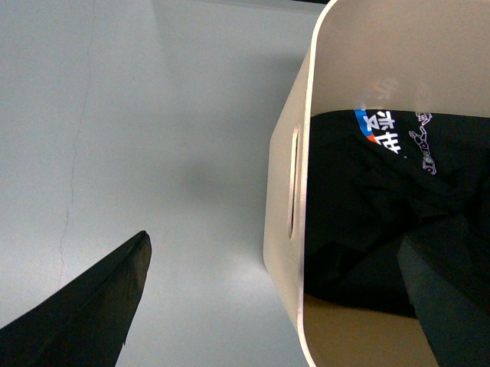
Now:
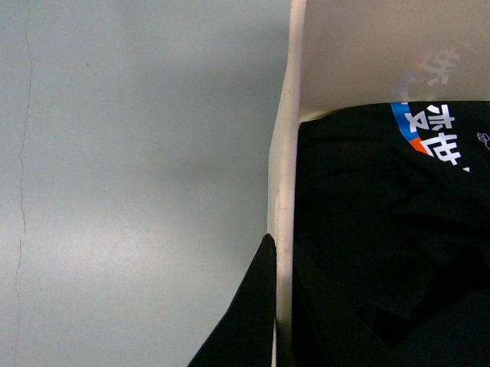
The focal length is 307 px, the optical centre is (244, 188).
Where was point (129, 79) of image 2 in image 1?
[164, 89]
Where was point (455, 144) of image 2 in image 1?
[396, 140]
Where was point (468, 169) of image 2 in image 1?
[405, 157]
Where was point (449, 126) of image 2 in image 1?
[392, 126]
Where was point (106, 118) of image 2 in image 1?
[146, 116]
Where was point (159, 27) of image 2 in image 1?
[188, 53]
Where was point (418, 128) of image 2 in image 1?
[372, 128]
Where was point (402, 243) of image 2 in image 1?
[362, 205]
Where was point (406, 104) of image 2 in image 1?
[364, 110]
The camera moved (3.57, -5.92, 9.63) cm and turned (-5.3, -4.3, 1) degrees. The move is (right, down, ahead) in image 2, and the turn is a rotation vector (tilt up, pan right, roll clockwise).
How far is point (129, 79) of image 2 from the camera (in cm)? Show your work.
Match in image 1: (164, 89)
Lens distortion: small
Corrected for the turn = (164, 89) rotated by (5.3, 4.3, -1) degrees = (184, 60)
Disparity in x = 184 - 129 = 55 px
Pixels from centre = 184 - 244 = -60 px
Depth = (focal length * move right - pixels from centre * move ahead) / disparity = (307 * 3.57 - (-60) * 9.63) / 55 = (1095.99 - (-577.8)) / 55 = 1673.79 / 55 = 30.4 cm
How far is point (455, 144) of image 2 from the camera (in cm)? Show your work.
Match in image 1: (396, 140)
Lens distortion: small
Corrected for the turn = (396, 140) rotated by (5.3, 4.3, -1) degrees = (428, 105)
Disparity in y = 105 - 144 = -39 px
Pixels from centre = 105 - 188 = -83 px
Depth = (focal length * move down - pixels from centre * move ahead) / disparity = (307 * (-5.92) - (-83) * 9.63) / (-39) = (-1817.44 - (-799.29)) / (-39) = -1018.15 / (-39) = 26.1 cm
